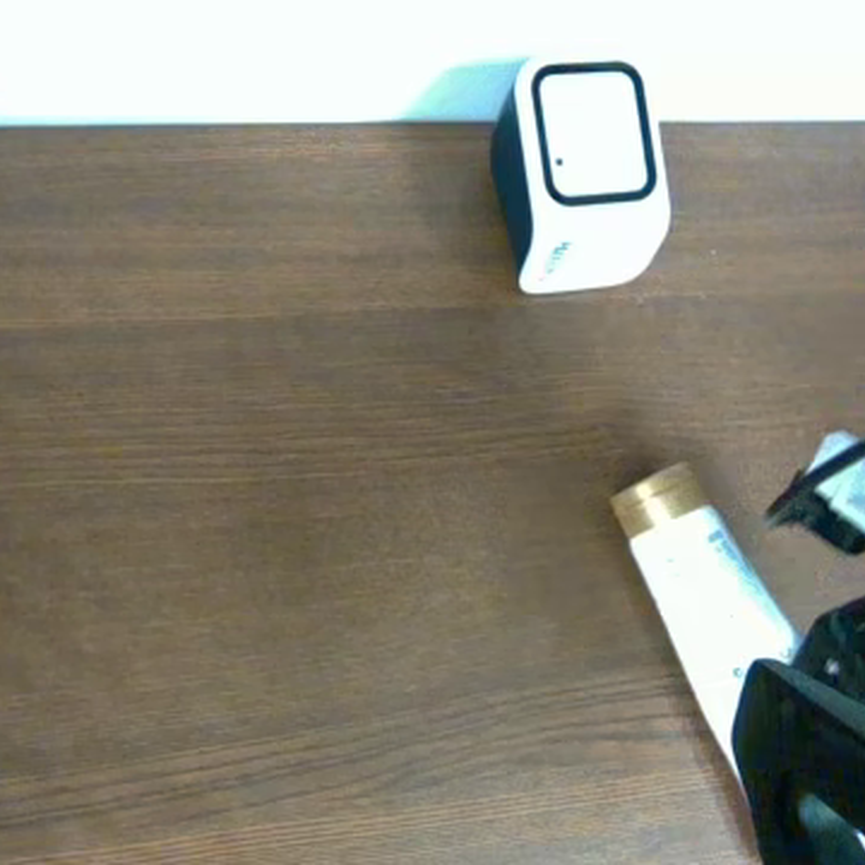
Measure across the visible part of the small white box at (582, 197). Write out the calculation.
Actual span ≈ 13.7 cm
Edge pixels: (561, 61), (597, 286)
Span in pixels = sqrt((597 - 561)^2 + (286 - 61)^2) = 228 px
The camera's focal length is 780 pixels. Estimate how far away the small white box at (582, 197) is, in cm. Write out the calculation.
Depth = focal length * actual span / span in pixels = 780 * 13.7 / 228 = 46.9 cm
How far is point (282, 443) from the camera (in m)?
0.452
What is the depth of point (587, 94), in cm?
46.1
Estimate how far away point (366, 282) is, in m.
0.496
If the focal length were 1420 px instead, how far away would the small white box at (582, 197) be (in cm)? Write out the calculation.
Depth = focal length * actual span / span in pixels = 1420 * 13.7 / 228 = 85.3 cm
